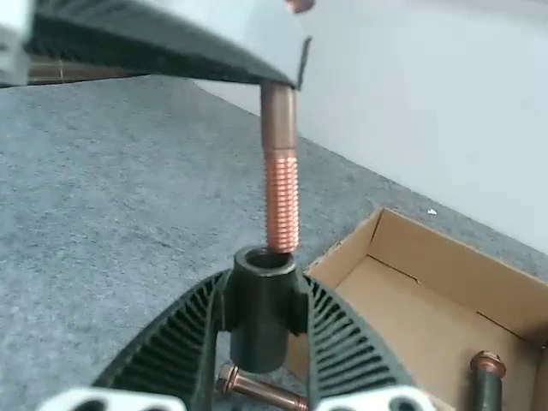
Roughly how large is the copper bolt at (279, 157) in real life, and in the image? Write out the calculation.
Physical span ≈ 4.9 cm
Edges: (278, 82), (281, 251)
Span in the image = sqrt((281 - 278)^2 + (251 - 82)^2) = 169 px
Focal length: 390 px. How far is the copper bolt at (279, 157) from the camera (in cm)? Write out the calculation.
Depth = focal length * physical span / span in the image = 390 * 4.9 / 169 = 11.3 cm
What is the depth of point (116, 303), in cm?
26.5
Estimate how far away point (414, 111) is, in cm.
46.5
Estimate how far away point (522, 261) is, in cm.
39.7
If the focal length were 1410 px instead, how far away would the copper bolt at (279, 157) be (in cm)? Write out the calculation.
Depth = focal length * physical span / span in the image = 1410 * 4.9 / 169 = 40.9 cm
